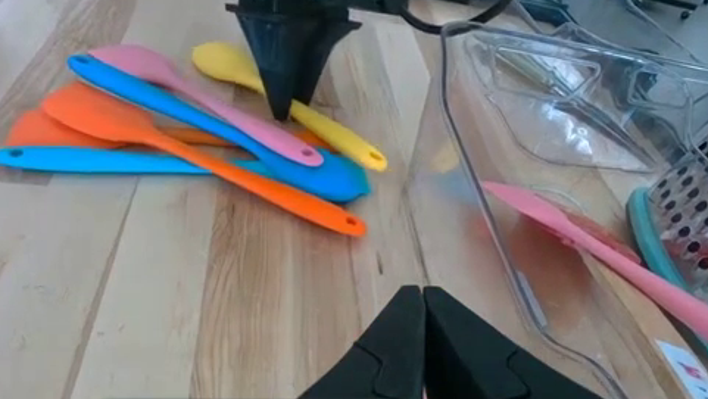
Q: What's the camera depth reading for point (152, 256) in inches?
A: 9.7 in
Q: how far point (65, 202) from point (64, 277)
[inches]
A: 2.0 in
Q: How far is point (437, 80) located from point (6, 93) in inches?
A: 10.6 in
